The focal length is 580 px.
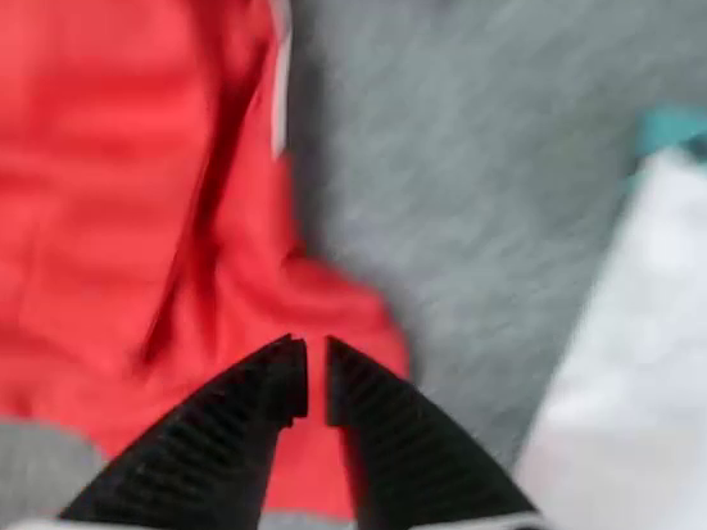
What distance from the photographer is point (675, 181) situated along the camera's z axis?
0.179 meters

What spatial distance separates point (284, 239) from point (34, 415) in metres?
0.130

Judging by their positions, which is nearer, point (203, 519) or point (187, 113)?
point (203, 519)

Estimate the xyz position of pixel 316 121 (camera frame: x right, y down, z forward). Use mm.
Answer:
(-13, -49, 201)

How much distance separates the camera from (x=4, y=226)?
0.631 feet

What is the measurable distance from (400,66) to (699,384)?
14.2 cm

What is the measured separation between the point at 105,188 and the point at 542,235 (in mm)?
148

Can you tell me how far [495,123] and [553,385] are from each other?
0.303ft

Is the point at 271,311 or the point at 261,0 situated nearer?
the point at 261,0

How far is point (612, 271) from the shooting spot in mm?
191

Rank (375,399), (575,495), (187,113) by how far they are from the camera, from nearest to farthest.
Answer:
(375,399), (187,113), (575,495)

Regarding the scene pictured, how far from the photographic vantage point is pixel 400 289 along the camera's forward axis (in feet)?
0.716

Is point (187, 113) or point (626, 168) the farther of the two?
point (626, 168)

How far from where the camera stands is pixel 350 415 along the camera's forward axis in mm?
111

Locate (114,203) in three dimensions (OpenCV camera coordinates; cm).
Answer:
(-7.3, -1.9, 17.8)

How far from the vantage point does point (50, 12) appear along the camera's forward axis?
0.523 feet

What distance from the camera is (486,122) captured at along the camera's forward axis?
20.1 cm

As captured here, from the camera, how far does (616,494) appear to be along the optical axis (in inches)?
7.87

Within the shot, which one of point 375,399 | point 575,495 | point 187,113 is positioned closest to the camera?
point 375,399

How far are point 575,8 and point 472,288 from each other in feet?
0.324

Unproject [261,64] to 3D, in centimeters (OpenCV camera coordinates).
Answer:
(-2.8, -6.0, 17.6)

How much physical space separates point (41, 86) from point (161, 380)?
108 millimetres

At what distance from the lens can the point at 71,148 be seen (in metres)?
0.174
